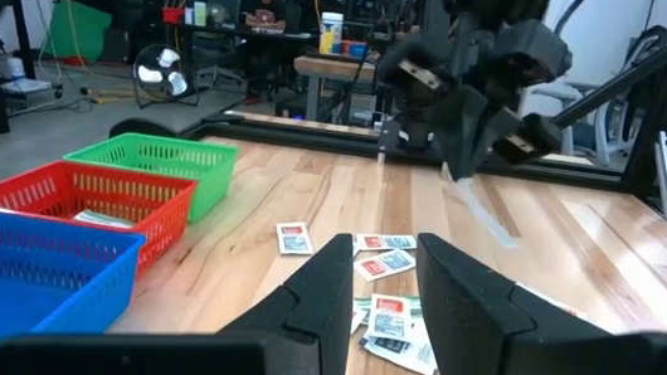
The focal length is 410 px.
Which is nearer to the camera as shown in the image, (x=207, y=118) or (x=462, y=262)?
(x=462, y=262)

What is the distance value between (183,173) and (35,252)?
0.22m

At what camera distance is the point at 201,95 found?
170.12 inches

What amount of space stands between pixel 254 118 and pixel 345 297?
2.508 ft

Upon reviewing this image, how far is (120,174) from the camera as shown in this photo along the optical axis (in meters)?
0.41

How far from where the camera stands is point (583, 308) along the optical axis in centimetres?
35.4

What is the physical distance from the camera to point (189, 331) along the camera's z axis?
298mm

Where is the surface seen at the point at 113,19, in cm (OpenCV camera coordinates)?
(-235.1, -180.3, 441.8)

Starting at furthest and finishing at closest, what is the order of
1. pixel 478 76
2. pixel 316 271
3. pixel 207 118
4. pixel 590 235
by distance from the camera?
pixel 207 118 → pixel 590 235 → pixel 478 76 → pixel 316 271

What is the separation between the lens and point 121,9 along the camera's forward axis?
4373 millimetres

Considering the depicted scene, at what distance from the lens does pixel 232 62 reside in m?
4.09

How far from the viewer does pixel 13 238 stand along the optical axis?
31.8cm

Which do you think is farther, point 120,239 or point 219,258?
point 219,258

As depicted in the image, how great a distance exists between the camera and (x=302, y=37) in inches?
141.49

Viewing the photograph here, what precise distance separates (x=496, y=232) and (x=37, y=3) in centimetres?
503.2

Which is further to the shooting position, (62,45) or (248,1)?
(62,45)

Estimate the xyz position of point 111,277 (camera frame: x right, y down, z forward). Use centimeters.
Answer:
(-14.6, 5.9, 27.3)

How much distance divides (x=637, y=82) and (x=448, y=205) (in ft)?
1.14

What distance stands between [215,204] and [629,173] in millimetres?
627

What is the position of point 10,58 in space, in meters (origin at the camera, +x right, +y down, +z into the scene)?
(-2.802, -1.122, 3.615)

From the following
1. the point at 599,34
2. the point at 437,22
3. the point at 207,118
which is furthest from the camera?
the point at 599,34

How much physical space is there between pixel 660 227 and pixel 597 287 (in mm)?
238

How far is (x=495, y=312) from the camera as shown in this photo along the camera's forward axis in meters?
0.06
